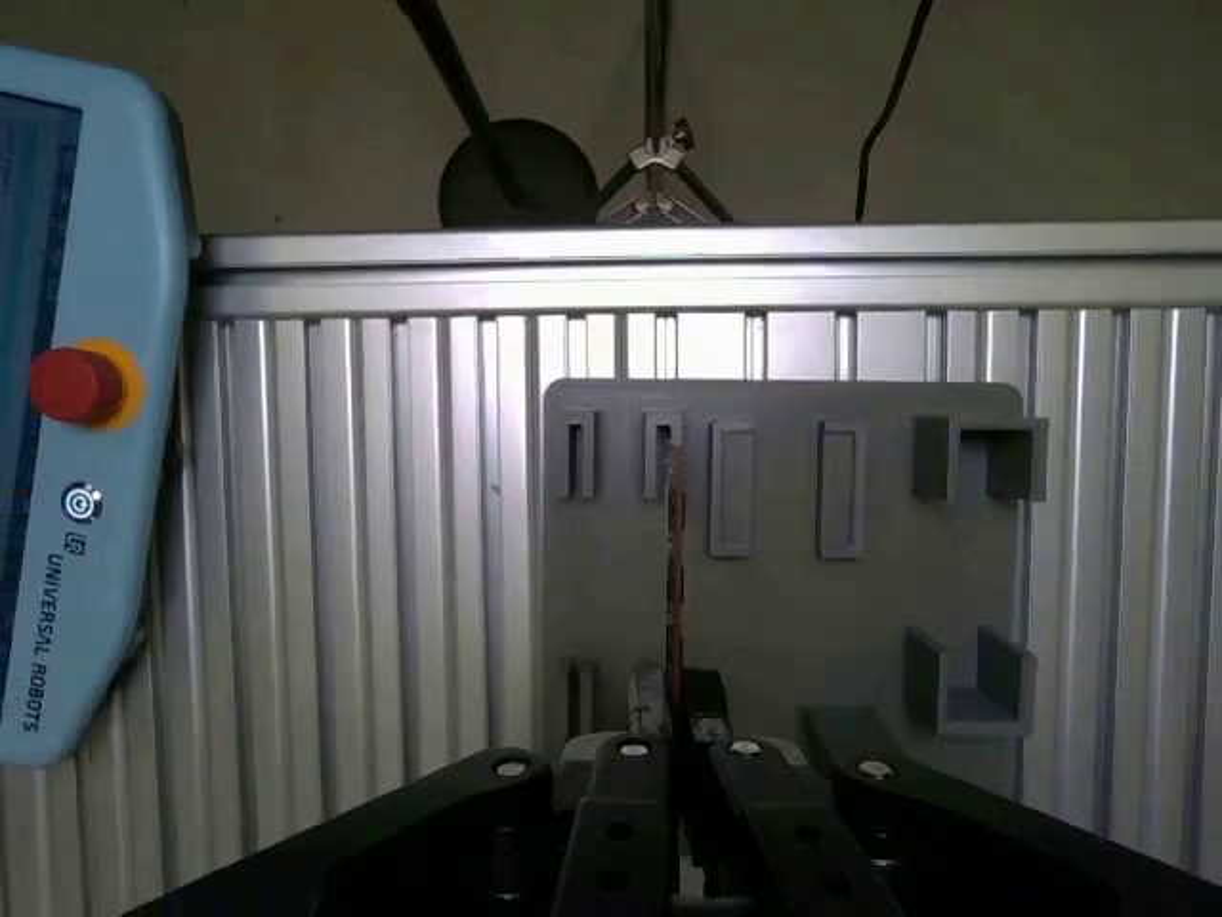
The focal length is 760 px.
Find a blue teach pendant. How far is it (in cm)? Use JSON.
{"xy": [77, 423], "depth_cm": 30.3}
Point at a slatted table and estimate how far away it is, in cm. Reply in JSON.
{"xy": [384, 575], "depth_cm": 34.4}
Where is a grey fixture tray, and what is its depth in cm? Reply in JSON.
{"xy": [783, 612], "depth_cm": 33.1}
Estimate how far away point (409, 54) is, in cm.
118.1
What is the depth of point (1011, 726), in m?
0.295
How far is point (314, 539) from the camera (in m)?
0.346
